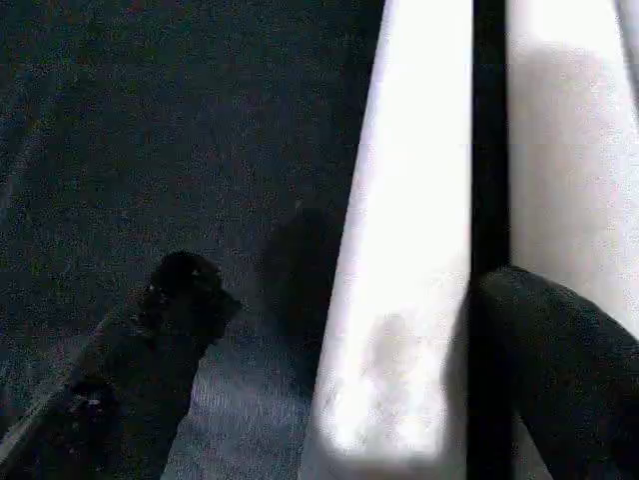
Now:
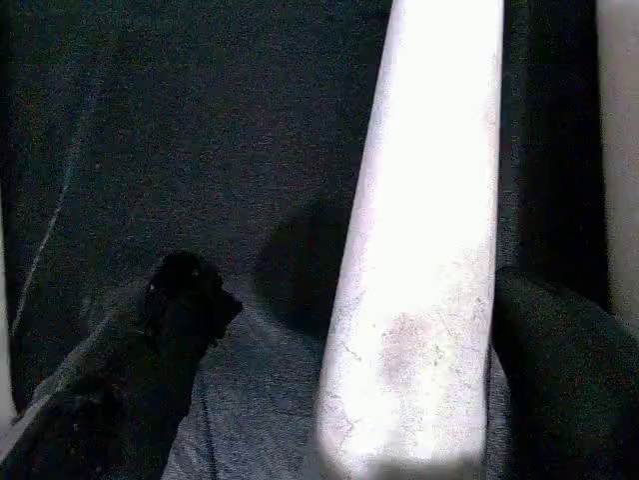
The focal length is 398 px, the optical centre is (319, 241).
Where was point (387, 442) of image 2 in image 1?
moved
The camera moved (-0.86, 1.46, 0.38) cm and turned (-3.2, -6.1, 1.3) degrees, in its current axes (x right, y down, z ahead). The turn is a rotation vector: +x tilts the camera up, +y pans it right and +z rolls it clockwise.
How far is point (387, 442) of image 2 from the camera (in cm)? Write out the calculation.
In image 1: it moved, so can't triangulate
Estimated depth ≈ 7.5 cm
